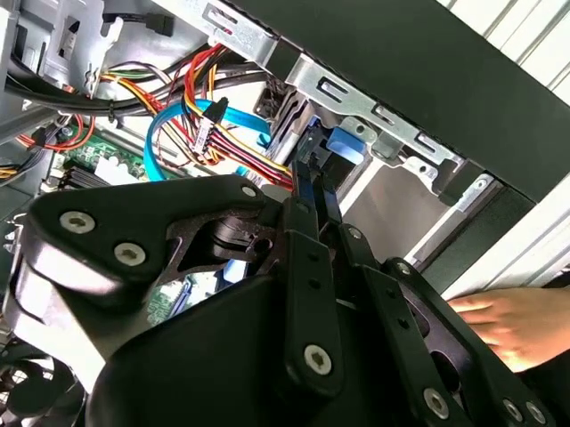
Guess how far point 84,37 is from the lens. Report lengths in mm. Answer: 223 mm.
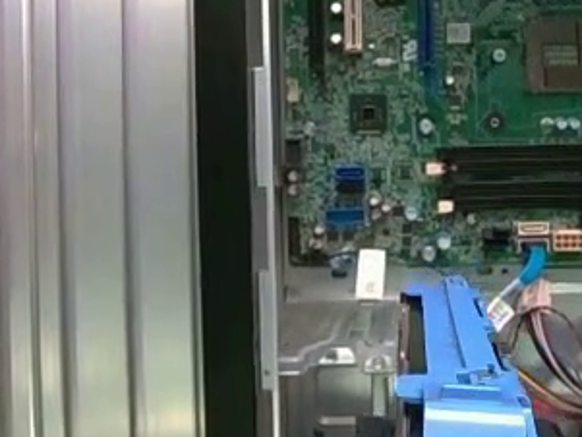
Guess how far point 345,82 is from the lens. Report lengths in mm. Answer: 431 mm.
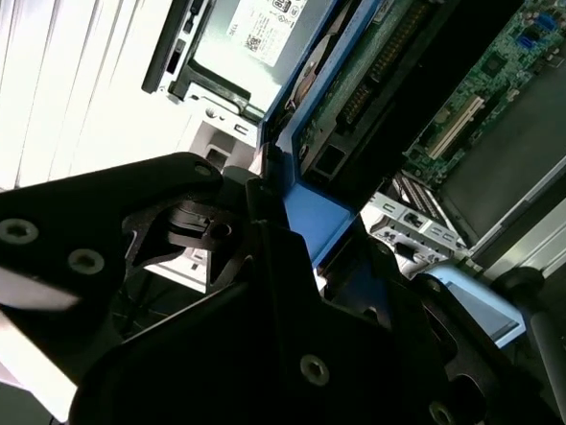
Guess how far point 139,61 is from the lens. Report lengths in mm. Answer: 444 mm.
